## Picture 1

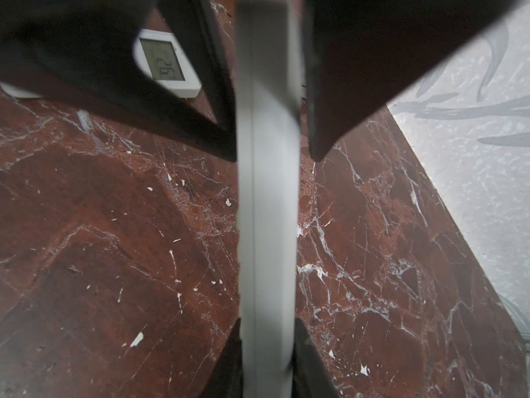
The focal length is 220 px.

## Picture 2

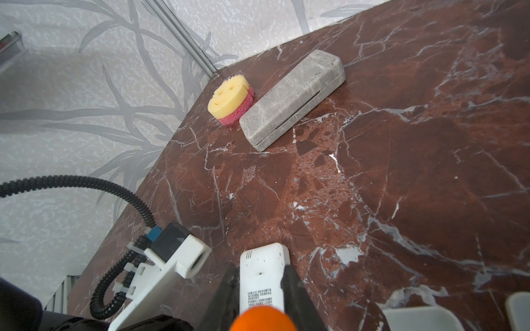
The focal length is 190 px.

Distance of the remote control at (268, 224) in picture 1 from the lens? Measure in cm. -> 5.7 cm.
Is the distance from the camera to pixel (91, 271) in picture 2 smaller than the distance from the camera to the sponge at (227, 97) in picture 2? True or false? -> False.
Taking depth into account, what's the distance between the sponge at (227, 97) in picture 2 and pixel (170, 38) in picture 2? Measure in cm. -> 41.4 cm.
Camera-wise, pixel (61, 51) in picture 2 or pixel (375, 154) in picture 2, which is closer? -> Pixel (375, 154) in picture 2.
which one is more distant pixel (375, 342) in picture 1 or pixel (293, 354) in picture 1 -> Pixel (375, 342) in picture 1.
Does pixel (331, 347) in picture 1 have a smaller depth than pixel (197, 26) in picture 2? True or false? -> True.
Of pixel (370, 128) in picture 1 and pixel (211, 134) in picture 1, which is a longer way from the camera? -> Pixel (370, 128) in picture 1.
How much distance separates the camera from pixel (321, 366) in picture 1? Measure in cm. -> 6.7 cm.
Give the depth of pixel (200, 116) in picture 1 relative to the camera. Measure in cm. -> 7.3 cm.
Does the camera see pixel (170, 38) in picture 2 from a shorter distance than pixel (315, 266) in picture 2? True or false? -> False.
